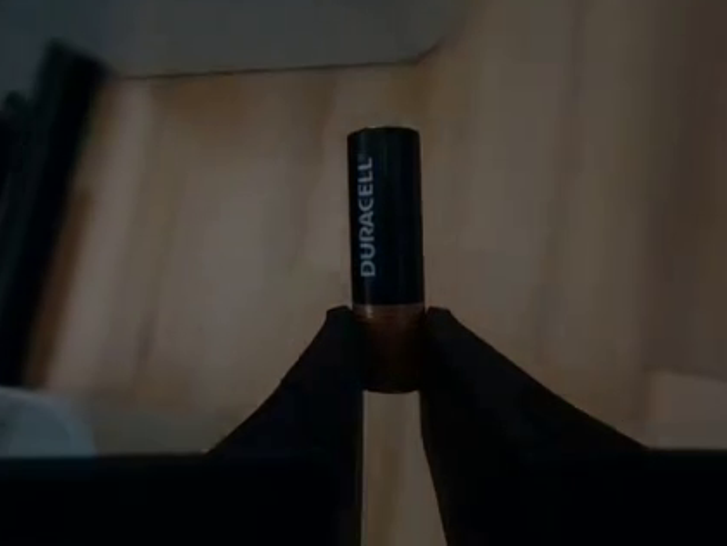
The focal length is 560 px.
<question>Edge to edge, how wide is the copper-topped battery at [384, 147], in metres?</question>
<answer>Around 0.013m</answer>
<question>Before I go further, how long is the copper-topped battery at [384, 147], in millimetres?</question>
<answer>Around 47mm</answer>
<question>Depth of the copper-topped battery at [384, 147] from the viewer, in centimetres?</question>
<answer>Around 10.2cm</answer>
